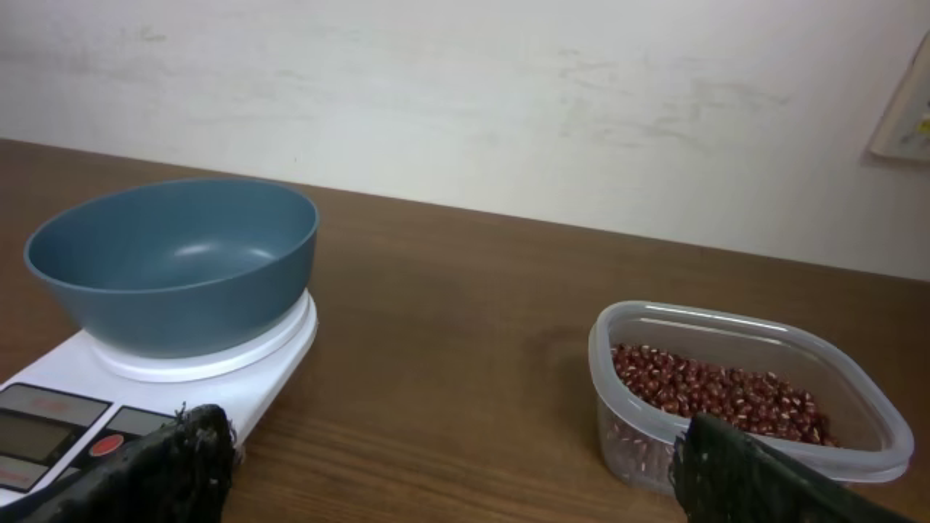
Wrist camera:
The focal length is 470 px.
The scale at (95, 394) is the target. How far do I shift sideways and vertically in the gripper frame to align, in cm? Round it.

Left 22 centimetres / down 12 centimetres

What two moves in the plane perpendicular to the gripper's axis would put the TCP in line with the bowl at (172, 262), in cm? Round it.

Left 23 centimetres / down 8 centimetres

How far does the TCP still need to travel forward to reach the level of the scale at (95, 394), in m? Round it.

0.15 metres

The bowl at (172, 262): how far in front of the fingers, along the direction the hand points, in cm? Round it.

26 centimetres

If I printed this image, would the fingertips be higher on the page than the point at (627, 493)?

Yes

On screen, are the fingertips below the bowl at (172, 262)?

Yes

